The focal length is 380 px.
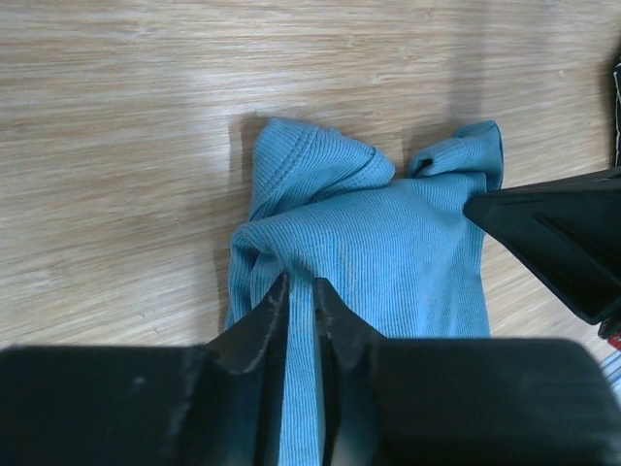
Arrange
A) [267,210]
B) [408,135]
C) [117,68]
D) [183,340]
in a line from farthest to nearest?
[408,135], [183,340], [267,210], [117,68]

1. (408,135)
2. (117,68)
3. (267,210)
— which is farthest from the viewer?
(408,135)

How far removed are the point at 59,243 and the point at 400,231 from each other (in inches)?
5.42

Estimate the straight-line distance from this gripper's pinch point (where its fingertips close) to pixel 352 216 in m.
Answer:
0.035

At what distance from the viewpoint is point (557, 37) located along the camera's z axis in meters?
0.237

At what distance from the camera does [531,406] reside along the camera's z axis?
0.031 meters

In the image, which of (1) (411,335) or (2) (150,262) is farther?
(1) (411,335)

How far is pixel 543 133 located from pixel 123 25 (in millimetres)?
265

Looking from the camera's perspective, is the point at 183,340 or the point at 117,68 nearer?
the point at 117,68

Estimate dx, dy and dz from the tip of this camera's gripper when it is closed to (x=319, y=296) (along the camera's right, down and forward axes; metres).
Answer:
(0.006, 0.001, -0.032)

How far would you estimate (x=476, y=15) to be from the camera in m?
0.199

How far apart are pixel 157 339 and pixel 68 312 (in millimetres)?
39

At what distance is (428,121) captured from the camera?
0.208 m

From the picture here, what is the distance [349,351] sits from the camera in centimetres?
7.5

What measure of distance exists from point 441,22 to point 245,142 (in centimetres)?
11.8

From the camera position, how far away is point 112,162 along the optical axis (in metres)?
0.138

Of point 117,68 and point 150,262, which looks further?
point 150,262

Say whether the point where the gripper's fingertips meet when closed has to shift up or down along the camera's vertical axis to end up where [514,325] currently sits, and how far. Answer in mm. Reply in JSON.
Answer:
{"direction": "down", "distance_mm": 64}

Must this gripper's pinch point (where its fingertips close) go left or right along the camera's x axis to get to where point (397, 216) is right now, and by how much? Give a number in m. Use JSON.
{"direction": "right", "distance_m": 0.042}

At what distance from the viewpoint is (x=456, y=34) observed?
197mm

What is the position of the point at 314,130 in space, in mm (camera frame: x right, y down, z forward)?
(1, -42, 153)

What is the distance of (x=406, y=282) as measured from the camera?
18.1cm

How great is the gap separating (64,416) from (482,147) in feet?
0.679

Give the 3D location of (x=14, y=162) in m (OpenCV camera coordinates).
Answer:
(-0.098, -0.024, 0.124)

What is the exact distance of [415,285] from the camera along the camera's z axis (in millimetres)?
185

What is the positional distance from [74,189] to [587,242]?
214 mm

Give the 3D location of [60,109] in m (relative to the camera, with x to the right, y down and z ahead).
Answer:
(-0.083, -0.042, 0.125)
